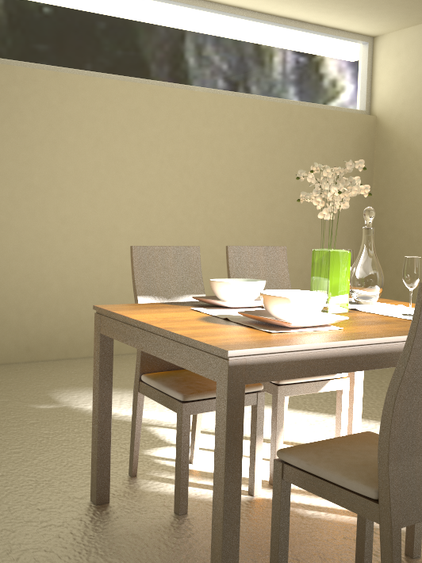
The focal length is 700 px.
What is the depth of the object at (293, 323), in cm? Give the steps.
Edge pixels: (239, 314), (348, 318)
Real span ≈ 37.7 cm
Apparent span = sqrt((348 - 239)^2 + (318 - 314)^2) = 109 px
Distance from the camera = focal length * real span / apparent span = 700 * 37.7 / 109 = 242.1 cm
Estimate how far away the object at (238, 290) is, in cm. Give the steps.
Edge pixels: (210, 284), (265, 284)
Real span ≈ 22.7 cm
Apparent span = 265 - 210 = 55 px
Distance from the camera = focal length * real span / apparent span = 700 * 22.7 / 55 = 288.9 cm
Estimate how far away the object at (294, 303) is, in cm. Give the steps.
Edge pixels: (262, 299), (327, 299)
Real span ≈ 22.2 cm
Apparent span = 327 - 262 = 65 px
Distance from the camera = focal length * real span / apparent span = 700 * 22.2 / 65 = 239.1 cm
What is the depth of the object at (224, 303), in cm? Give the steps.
Edge pixels: (194, 298), (263, 302)
Real span ≈ 28.5 cm
Apparent span = sqrt((263 - 194)^2 + (302 - 298)^2) = 69 px
Distance from the camera = focal length * real span / apparent span = 700 * 28.5 / 69 = 289.1 cm
